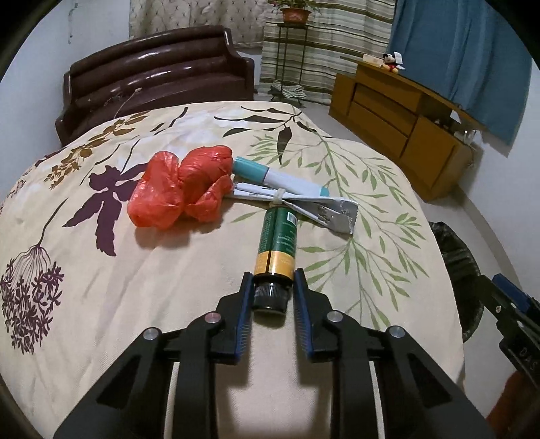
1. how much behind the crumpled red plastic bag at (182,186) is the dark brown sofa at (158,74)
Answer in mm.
Something like 1250 mm.
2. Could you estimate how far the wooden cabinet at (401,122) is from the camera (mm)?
Roughly 1100 mm from the viewpoint.
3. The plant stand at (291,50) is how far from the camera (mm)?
I'd say 1572 mm.
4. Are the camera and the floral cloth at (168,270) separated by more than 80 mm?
yes
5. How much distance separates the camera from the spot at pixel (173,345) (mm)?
Roughly 64 mm from the viewpoint.
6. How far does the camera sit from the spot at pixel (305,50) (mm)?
The depth is 1550 mm.
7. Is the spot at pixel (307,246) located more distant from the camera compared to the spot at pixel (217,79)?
no
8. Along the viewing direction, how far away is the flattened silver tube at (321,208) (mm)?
About 154 mm.
